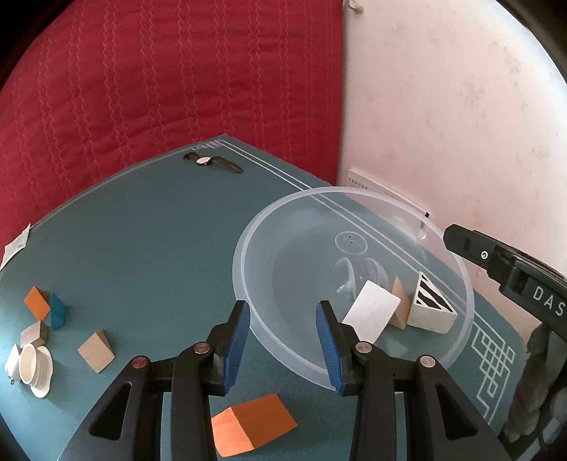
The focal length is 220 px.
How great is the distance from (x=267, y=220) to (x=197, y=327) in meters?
0.119

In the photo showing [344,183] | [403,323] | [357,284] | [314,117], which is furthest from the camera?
[344,183]

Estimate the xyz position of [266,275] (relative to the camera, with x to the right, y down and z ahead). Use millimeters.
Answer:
(-16, 23, 192)

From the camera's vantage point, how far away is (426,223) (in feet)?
0.718

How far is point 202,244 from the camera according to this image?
233 mm

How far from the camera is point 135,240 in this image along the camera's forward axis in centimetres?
23.8

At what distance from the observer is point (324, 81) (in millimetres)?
612

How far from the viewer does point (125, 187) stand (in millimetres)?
348

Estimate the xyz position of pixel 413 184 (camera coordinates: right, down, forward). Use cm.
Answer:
(46.6, -23.1, 66.8)

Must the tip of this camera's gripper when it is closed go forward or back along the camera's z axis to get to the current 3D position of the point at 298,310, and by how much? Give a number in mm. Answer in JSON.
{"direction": "forward", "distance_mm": 47}

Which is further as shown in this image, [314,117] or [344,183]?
[344,183]

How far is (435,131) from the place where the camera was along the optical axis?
1.627ft

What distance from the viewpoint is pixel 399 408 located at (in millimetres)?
115

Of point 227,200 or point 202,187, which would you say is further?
point 202,187

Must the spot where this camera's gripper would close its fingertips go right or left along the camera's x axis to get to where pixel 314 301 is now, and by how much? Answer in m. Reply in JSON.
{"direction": "right", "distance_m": 0.026}

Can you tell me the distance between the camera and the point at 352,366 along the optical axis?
69mm

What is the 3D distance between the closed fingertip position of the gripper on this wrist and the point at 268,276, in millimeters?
66

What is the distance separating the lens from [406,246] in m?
0.233

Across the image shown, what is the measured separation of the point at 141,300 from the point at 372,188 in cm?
87.5

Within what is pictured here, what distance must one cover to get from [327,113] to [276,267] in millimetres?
758

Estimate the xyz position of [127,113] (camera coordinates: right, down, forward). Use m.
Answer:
(-0.390, -0.336, 0.358)

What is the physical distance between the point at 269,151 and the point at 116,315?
65.7cm

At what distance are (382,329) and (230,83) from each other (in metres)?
0.651

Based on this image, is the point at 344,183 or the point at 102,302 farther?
the point at 344,183

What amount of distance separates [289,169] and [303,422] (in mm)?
366

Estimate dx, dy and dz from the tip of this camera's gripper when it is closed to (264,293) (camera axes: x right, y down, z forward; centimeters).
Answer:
(-1.6, 0.1, 4.2)

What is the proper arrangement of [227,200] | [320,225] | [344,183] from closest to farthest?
[320,225] < [227,200] < [344,183]
